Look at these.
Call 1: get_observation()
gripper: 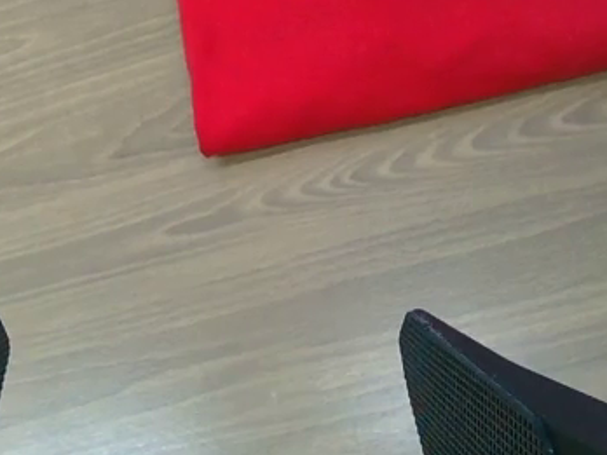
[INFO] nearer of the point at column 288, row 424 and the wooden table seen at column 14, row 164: The point at column 288, row 424
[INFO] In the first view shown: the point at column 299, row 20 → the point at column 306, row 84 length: 4 cm
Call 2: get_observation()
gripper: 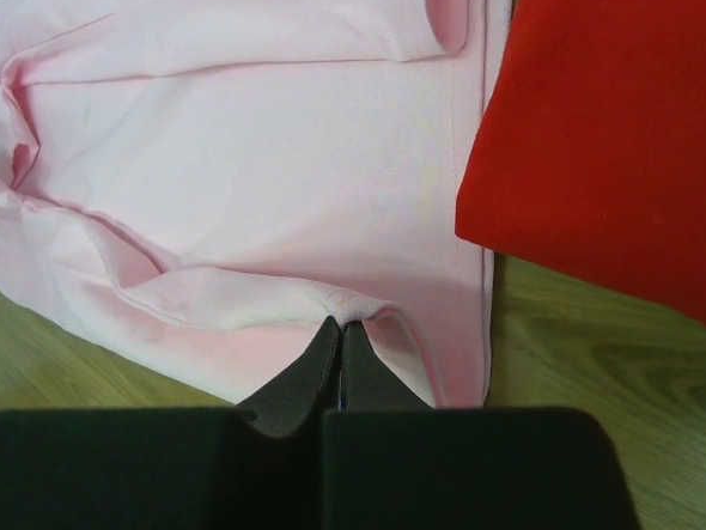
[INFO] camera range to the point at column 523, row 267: 16 cm
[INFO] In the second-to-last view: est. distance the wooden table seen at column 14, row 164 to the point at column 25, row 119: 3 cm
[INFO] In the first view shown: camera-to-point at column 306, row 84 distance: 38 cm
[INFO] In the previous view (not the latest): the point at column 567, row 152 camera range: 38 cm
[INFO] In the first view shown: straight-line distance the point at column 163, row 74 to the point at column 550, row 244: 25 cm
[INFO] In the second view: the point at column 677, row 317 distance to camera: 14 cm
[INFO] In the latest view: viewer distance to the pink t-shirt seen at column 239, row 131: 23 cm
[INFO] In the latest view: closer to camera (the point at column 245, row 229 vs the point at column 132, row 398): The point at column 245, row 229
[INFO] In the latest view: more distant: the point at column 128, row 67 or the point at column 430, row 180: The point at column 128, row 67
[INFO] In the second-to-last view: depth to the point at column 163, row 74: 43 cm
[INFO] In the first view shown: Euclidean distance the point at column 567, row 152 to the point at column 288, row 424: 20 cm
